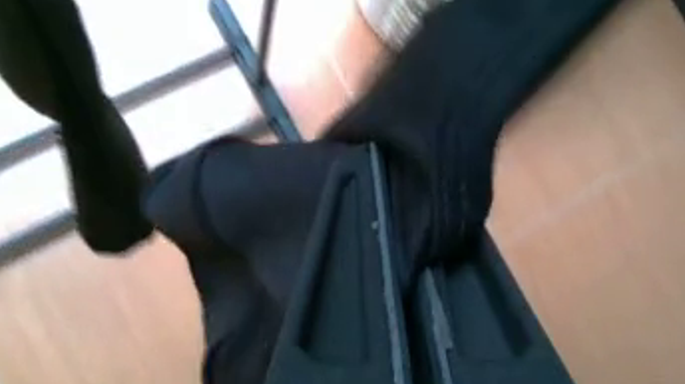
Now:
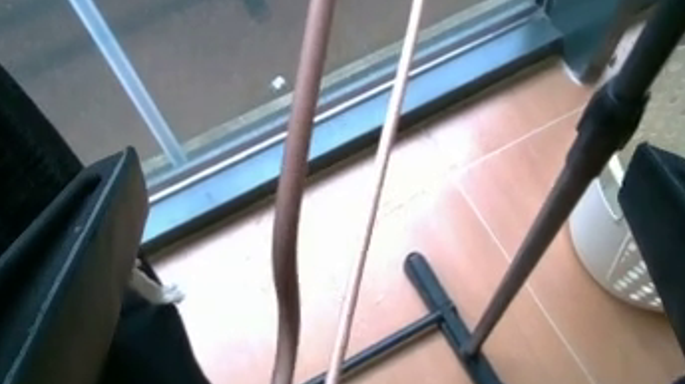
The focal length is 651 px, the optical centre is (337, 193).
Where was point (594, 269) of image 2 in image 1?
[374, 24]
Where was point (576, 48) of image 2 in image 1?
out of view
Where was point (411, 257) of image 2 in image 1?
out of view
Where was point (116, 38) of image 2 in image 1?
out of view
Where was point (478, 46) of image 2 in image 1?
out of view
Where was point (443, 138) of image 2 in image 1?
out of view
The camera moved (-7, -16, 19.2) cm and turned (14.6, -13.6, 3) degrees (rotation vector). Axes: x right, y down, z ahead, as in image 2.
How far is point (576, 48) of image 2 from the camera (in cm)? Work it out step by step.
In image 1: out of view, so can't triangulate
Depth by eye ~ 128.6 cm
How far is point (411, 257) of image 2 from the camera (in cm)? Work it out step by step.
In image 1: out of view, so can't triangulate
Depth by eye ~ 117.6 cm
